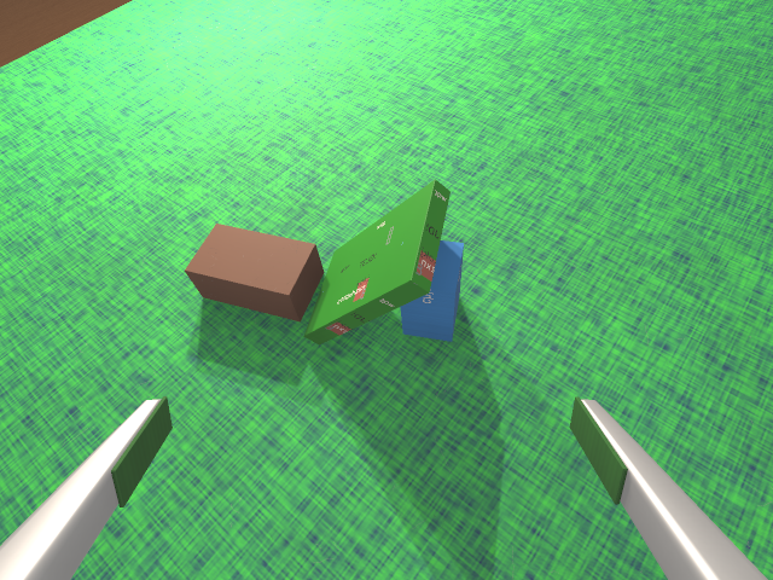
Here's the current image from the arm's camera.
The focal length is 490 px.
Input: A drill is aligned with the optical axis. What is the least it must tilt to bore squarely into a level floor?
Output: 35°.
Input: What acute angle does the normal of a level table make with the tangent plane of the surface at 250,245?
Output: 90°.
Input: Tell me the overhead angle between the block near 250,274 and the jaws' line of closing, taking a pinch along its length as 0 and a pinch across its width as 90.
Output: 19°.
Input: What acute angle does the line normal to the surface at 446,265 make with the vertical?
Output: 0°.
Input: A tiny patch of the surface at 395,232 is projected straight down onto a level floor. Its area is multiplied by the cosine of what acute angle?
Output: 47°.
